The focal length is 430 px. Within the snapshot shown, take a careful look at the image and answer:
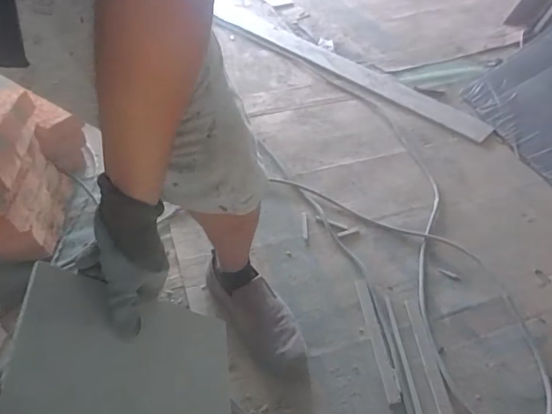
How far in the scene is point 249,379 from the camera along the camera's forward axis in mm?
725

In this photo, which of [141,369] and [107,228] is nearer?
[107,228]

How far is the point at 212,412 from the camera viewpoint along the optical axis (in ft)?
1.702

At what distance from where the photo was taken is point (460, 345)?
32.22 inches

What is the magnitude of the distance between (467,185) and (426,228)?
204 mm

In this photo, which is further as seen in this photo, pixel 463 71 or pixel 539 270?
pixel 463 71

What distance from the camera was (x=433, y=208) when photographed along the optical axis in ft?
3.413

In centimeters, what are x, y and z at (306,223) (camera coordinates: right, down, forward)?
(7.0, 3.9, 98.5)

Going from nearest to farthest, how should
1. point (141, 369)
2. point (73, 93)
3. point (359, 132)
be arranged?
point (73, 93) → point (141, 369) → point (359, 132)

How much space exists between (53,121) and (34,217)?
0.270 metres

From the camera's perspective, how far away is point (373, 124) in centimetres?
127.5

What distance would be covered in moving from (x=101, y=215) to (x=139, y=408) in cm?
25.0

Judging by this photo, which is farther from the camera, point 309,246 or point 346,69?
point 346,69

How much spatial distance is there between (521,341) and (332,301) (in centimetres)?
35.3

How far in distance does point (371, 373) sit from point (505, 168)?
68.8 cm

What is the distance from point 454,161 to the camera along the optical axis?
1.159 metres

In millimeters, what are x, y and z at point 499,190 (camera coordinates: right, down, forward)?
(560, -43, 1102)

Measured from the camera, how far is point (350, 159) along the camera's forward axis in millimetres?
1151

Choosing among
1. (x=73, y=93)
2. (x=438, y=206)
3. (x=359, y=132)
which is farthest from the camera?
(x=359, y=132)

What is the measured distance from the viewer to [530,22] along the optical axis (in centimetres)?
155.1

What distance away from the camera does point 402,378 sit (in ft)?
2.496

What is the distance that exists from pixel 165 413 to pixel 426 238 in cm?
68.7

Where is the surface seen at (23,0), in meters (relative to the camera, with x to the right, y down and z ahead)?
(-0.224, -0.183, 0.365)
